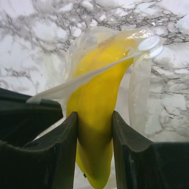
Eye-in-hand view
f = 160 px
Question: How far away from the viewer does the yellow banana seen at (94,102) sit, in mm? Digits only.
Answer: 126

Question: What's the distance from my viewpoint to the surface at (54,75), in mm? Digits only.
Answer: 388

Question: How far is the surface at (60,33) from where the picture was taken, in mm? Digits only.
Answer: 386

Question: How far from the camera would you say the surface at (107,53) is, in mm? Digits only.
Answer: 132

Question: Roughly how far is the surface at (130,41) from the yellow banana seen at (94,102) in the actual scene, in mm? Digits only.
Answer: 61

